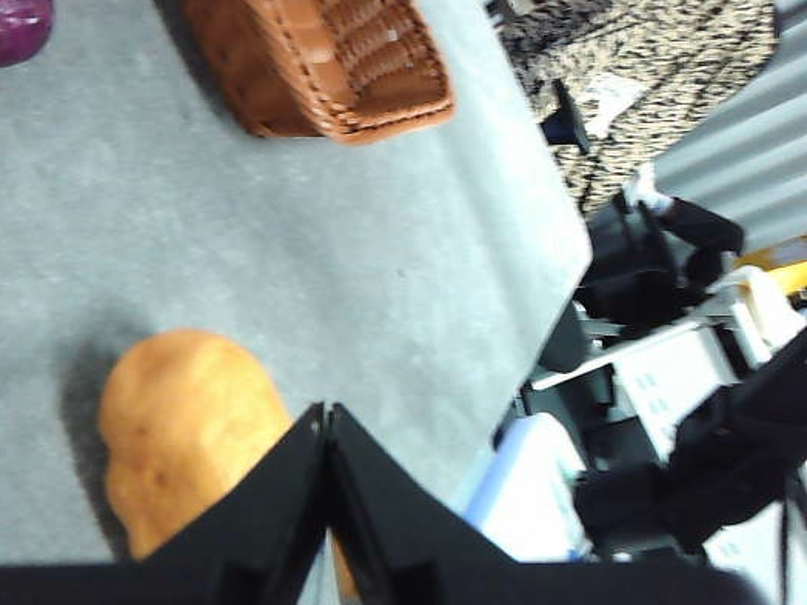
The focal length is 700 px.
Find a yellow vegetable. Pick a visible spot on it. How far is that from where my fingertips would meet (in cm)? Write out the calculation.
Where the fingertips would meet: pixel (325, 426), depth ≈ 13.3 cm
Yellow vegetable: pixel (193, 414), depth ≈ 20.9 cm
Forward = object depth - fingertip depth = 20.9 - 13.3 = 7.6 cm
Right of the fingertips ≈ -4.0 cm
Down from the fingertips ≈ 1.2 cm
Total distance = √(forward² + right² + down²) = √(7.6² + (-4.0)² + 1.2²) = 8.7 cm
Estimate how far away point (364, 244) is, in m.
0.423
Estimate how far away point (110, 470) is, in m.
0.221
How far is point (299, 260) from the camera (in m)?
0.364
